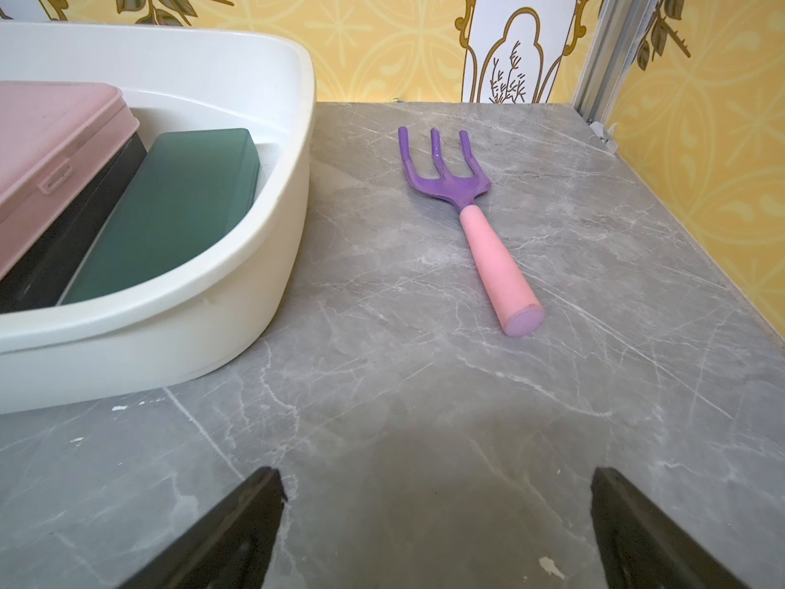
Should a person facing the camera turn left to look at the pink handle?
yes
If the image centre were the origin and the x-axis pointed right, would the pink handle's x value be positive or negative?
positive
